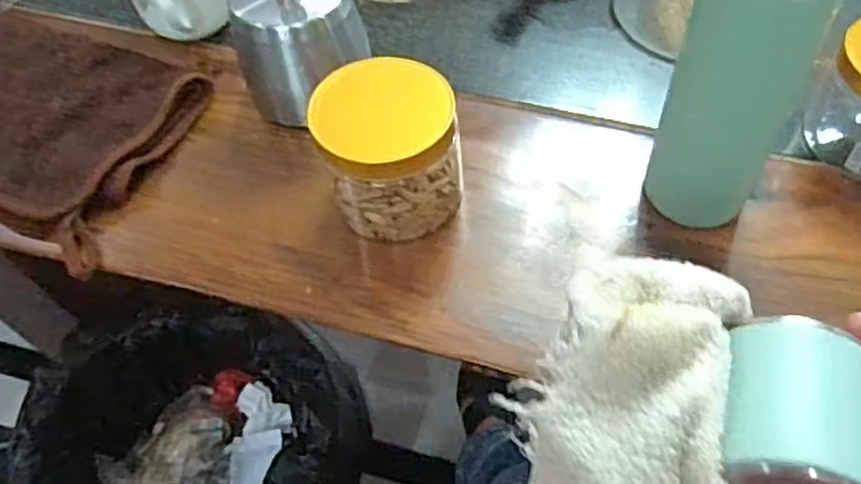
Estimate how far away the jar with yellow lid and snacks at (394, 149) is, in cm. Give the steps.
Edge pixels: (383, 57), (383, 242)
Real size ≈ 11.2 cm
Size in pixels = 242 - 57 = 185 px
Focal length ≈ 710 px
Distance from the camera = focal length × real size / size in pixels = 710 × 11.2 / 185 = 43.0 cm
